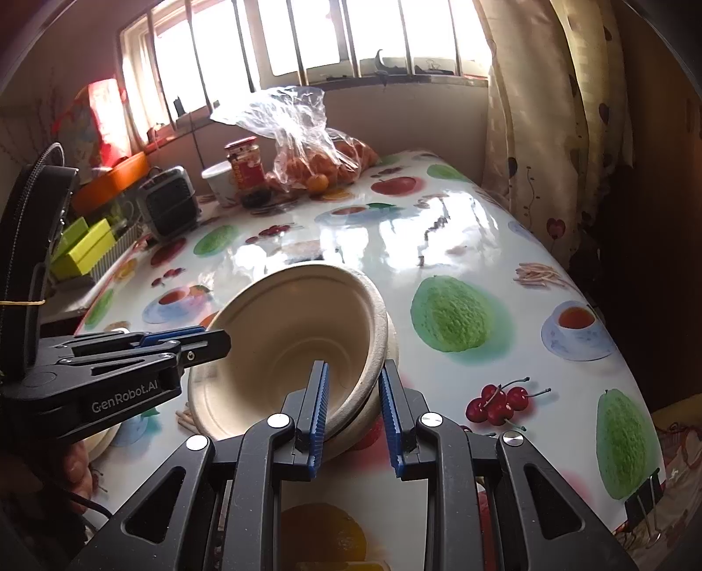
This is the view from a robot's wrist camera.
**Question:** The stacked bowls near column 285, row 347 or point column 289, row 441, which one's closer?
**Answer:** point column 289, row 441

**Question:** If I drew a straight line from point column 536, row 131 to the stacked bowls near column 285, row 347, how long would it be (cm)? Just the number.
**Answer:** 55.1

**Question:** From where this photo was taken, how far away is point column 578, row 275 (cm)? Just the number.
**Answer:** 50.1

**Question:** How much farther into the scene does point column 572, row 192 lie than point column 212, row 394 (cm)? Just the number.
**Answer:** 20.6

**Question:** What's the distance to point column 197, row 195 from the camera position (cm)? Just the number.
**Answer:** 70.1

